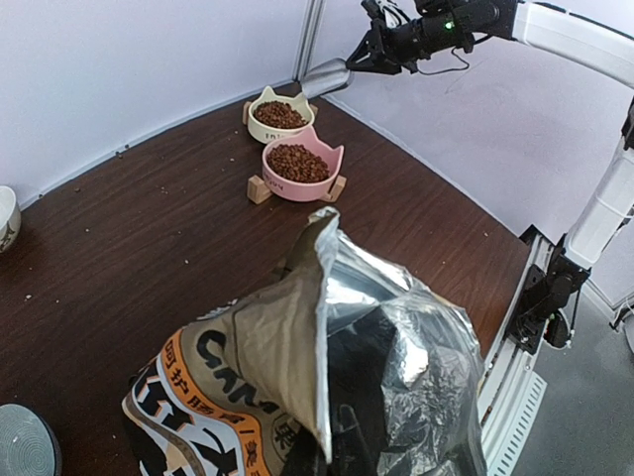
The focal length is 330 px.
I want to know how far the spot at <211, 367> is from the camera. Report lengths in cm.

Approximately 10.6 centimetres.

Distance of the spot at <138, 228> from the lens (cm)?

The spot at <138, 228> sits about 44.8 centimetres away.

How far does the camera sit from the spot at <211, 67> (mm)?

609 millimetres, roughly.

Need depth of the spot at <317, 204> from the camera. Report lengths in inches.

Roughly 21.7 inches from the viewpoint.

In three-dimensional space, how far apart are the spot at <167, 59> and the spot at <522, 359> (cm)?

About 81.8 centimetres, straight-line.

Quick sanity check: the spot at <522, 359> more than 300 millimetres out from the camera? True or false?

true

